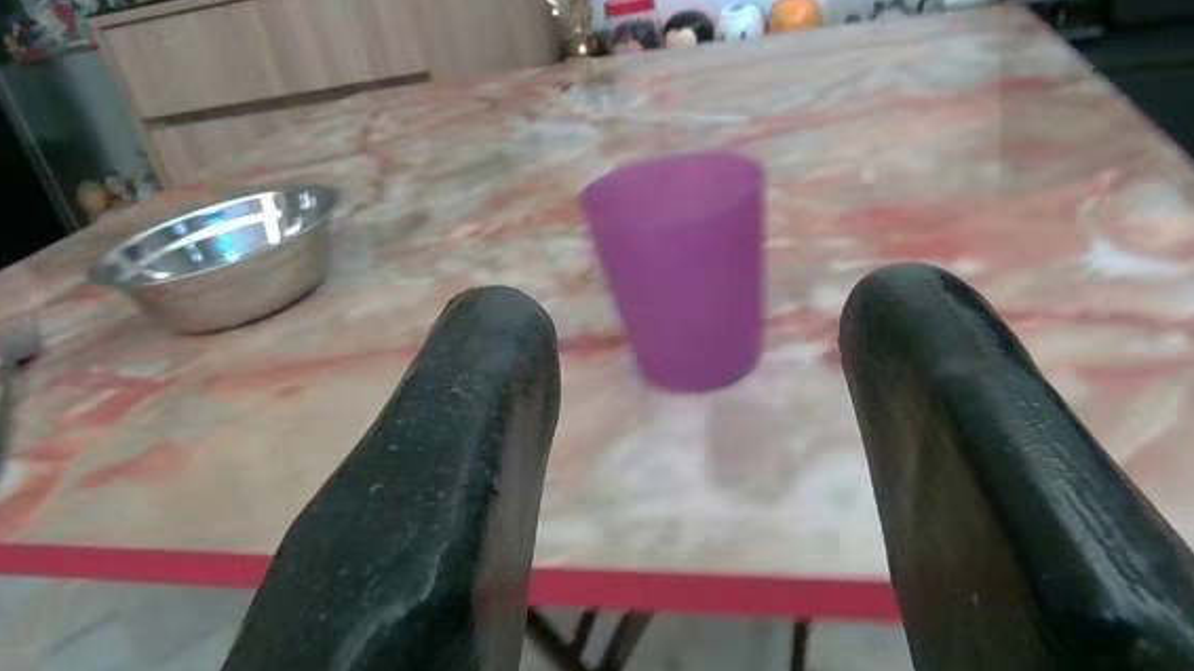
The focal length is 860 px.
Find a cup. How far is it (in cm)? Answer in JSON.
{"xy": [680, 271], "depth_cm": 31.7}
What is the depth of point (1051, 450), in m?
0.066
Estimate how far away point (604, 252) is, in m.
0.331
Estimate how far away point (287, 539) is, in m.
0.067
